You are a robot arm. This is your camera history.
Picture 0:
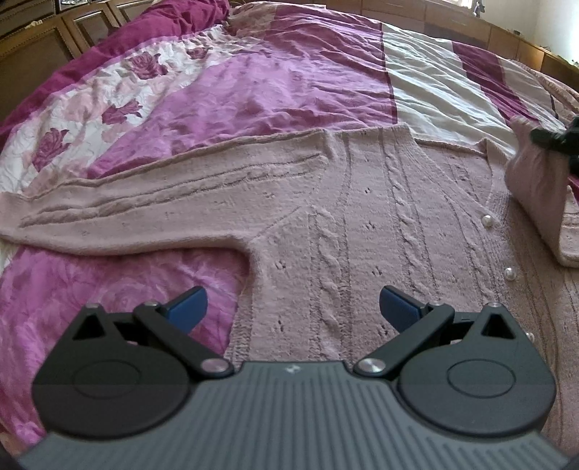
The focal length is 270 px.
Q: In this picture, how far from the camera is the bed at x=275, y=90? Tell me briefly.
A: 17.3 in.
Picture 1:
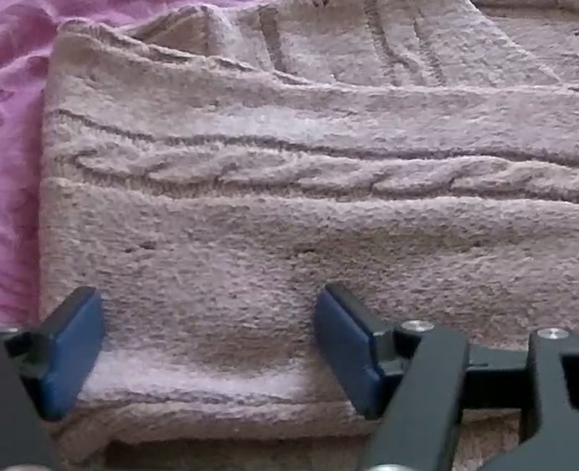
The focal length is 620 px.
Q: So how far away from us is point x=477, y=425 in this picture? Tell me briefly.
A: Estimated at 5.7 in.
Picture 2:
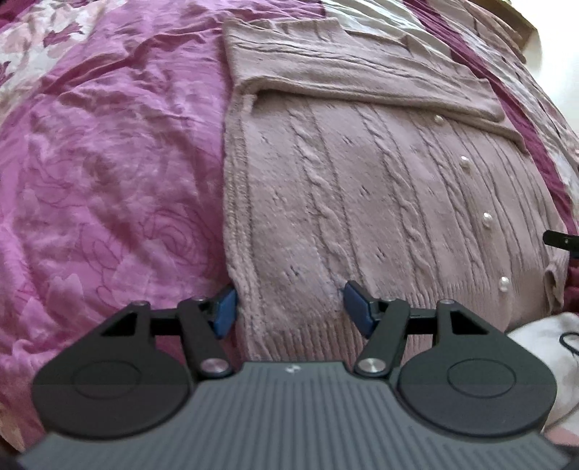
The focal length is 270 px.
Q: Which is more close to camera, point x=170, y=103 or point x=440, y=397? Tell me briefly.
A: Going with point x=440, y=397.
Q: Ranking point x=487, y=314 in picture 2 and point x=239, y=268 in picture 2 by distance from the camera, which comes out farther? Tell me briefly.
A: That's point x=487, y=314 in picture 2.
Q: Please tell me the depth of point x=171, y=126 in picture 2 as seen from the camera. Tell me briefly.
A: I'd say 7.5 in.
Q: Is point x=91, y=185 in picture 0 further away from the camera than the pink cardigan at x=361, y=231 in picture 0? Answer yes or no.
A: Yes
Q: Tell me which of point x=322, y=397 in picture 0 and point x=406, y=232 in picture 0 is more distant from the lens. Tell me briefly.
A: The farther one is point x=406, y=232 in picture 0.
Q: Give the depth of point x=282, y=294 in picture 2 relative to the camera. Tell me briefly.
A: Looks like 6.0 in.
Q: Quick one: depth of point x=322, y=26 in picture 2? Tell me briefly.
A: Point x=322, y=26 in picture 2 sits about 13.3 in away.
